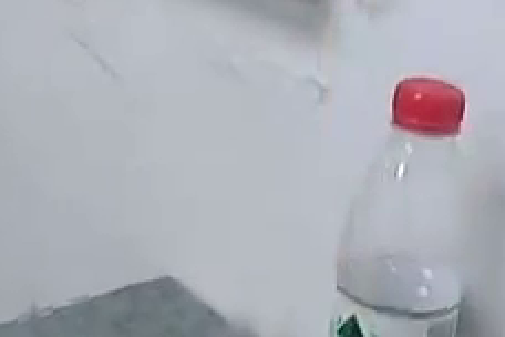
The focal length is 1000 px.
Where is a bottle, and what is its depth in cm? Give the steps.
Pixel: (399, 256)
Edge pixels: (338, 288), (459, 304)
Size in the image = √((459 − 338)² + (304 − 288)²) = 122 px
Physical size ≈ 5.8 cm
Depth = focal length × physical size ÷ size in the image = 1000 × 5.8 ÷ 122 = 47.5 cm
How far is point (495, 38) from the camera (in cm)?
46.5
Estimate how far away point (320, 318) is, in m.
0.597
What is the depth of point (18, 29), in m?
0.771
